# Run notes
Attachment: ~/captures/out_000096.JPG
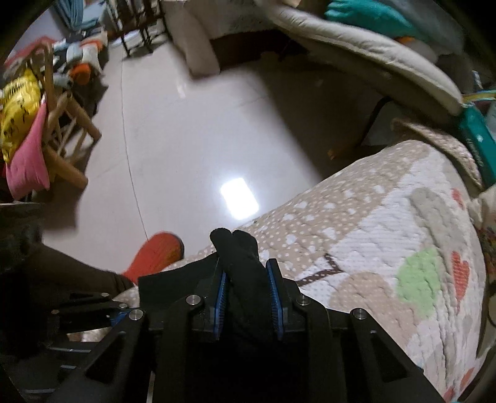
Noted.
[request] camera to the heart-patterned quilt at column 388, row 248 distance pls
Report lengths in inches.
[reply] 6.1
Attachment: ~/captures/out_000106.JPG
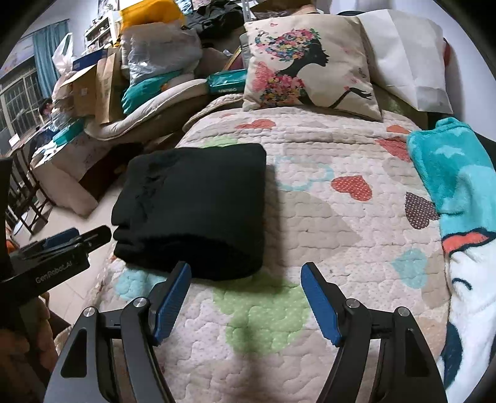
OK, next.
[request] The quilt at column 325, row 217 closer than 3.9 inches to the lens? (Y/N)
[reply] N
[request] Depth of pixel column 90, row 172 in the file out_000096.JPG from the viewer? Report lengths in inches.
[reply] 23.3
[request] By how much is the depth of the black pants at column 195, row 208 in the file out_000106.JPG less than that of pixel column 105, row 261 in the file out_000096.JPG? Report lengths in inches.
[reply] 13.2
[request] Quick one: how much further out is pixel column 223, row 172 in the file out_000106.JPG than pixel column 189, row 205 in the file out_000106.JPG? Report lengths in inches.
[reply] 1.3
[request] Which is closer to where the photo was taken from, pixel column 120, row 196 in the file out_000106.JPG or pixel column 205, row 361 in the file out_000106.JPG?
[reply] pixel column 205, row 361 in the file out_000106.JPG
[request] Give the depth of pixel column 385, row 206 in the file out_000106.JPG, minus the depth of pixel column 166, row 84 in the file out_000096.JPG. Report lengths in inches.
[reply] -20.6
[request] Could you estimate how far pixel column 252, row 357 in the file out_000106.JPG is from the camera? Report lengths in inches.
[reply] 4.9
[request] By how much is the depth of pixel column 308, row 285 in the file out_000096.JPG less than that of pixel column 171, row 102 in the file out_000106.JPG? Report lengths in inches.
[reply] 13.6
